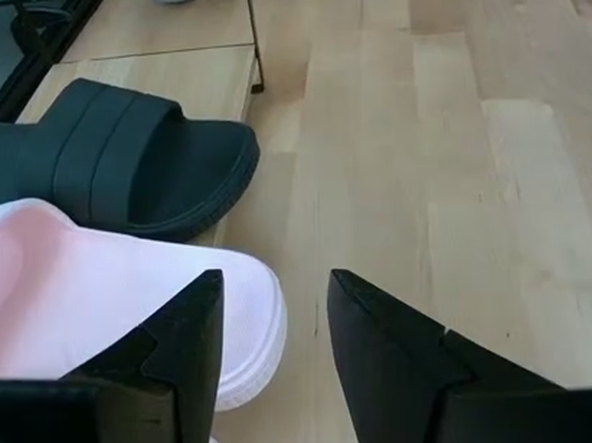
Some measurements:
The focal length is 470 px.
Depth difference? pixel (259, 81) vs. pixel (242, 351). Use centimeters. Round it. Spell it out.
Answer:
Twenty-four centimetres.
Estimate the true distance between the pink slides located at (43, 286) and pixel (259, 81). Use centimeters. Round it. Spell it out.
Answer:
Twenty-eight centimetres.
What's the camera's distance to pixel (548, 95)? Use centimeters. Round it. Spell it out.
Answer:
Thirty-nine centimetres.
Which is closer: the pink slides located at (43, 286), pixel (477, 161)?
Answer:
The pink slides located at (43, 286).
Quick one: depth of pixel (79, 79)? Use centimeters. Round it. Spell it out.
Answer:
Twenty-eight centimetres.
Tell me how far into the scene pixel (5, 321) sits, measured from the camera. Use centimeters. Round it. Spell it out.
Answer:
Twenty-one centimetres.
